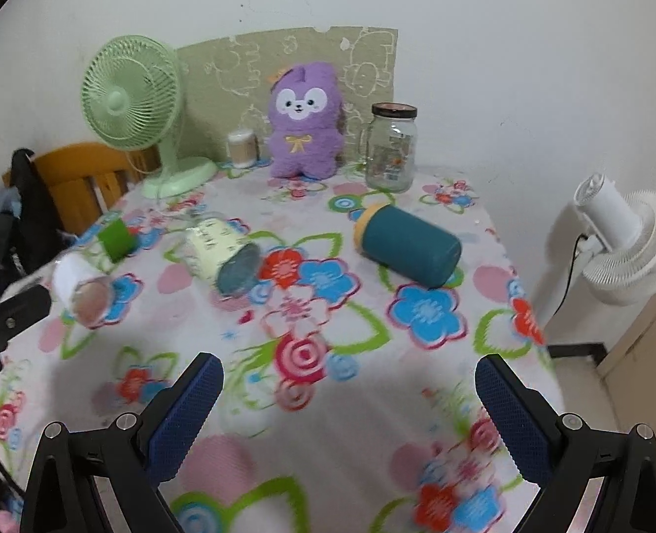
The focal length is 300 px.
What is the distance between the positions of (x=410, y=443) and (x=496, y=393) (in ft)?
0.434

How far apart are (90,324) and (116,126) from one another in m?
0.333

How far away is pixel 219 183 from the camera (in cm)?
54.3

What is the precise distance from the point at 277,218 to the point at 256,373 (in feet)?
0.808

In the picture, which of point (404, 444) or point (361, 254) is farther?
point (361, 254)

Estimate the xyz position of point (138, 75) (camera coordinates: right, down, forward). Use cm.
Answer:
(-30.2, -29.6, 33.5)

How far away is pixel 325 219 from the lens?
0.421 meters

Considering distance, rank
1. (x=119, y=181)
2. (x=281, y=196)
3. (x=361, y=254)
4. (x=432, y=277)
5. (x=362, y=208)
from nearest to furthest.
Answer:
(x=432, y=277) < (x=361, y=254) < (x=362, y=208) < (x=281, y=196) < (x=119, y=181)

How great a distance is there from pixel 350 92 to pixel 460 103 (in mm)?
217

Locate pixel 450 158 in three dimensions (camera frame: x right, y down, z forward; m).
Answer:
(0.253, -0.226, 0.568)

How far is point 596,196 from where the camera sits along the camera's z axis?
38.8 centimetres

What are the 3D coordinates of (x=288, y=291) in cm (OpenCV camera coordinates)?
(-4.2, 2.6, 31.4)

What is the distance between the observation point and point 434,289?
0.309 metres

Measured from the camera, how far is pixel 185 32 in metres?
0.447

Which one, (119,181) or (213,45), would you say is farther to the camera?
(119,181)

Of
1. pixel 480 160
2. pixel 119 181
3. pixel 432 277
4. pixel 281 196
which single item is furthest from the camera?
pixel 119 181

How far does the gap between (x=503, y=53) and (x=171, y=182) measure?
693mm

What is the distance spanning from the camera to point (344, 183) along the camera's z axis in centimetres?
51.4

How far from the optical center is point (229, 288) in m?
0.314

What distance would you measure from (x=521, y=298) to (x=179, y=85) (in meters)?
0.574

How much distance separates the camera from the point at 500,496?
0.466 feet

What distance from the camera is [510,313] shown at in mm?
276

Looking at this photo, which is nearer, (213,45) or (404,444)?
(404,444)
